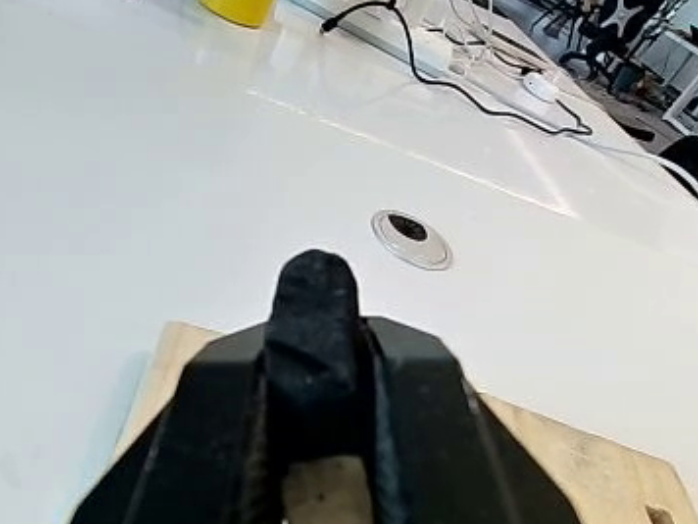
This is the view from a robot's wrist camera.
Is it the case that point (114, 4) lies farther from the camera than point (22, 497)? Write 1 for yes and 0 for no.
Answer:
1
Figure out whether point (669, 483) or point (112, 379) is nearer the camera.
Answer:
point (112, 379)
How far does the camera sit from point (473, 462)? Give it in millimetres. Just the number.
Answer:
63
